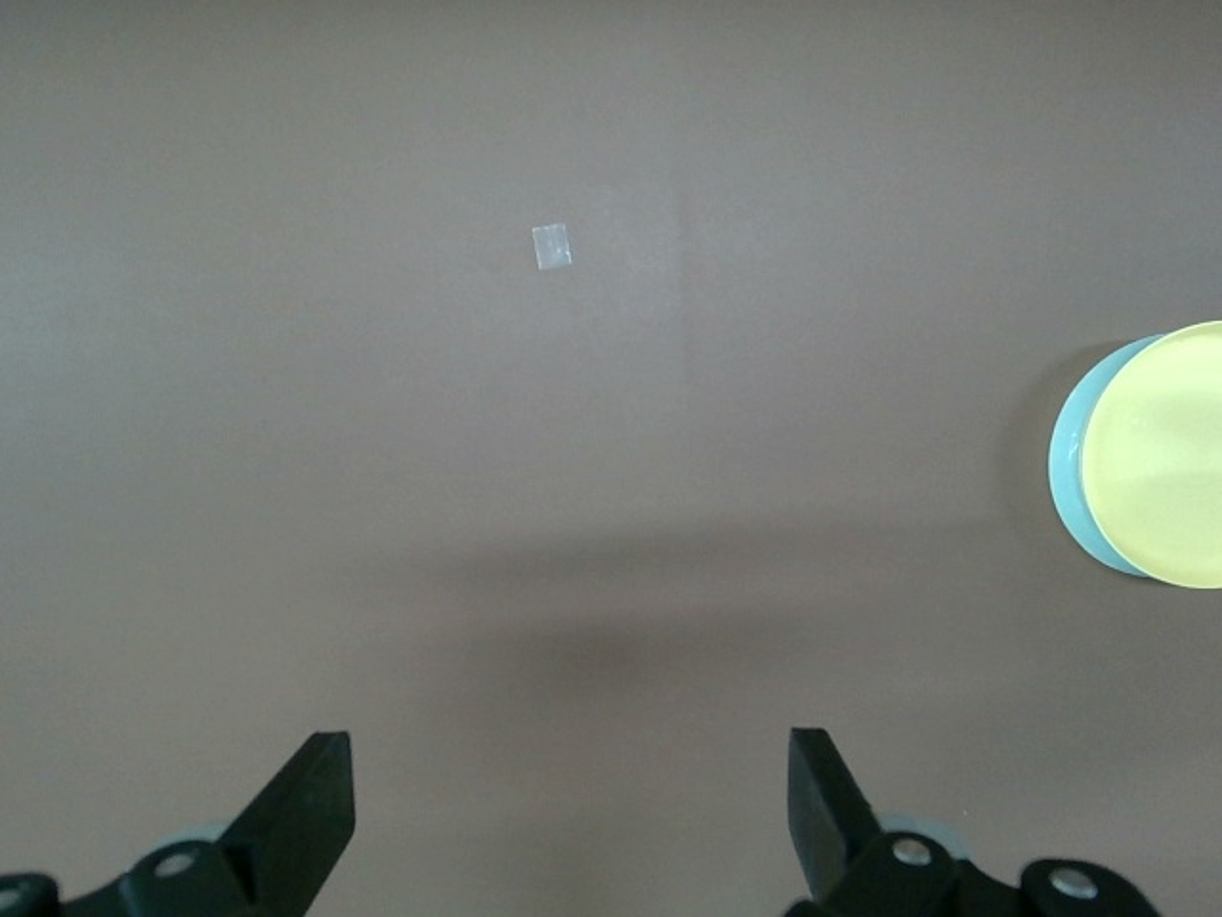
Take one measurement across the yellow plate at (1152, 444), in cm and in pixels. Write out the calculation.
Physical size ≈ 16.1 cm
Edge pixels: (1151, 346), (1151, 574)
Size in the image = 574 - 346 = 228 px
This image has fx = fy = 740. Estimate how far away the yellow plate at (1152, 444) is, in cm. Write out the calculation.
Distance from the camera = focal length × physical size / size in the image = 740 × 16.1 / 228 = 52.3 cm
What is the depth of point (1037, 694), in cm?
56.5
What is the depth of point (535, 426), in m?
0.549
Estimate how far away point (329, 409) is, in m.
0.551
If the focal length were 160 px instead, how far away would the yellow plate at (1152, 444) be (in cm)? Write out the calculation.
Distance from the camera = focal length × physical size / size in the image = 160 × 16.1 / 228 = 11.3 cm
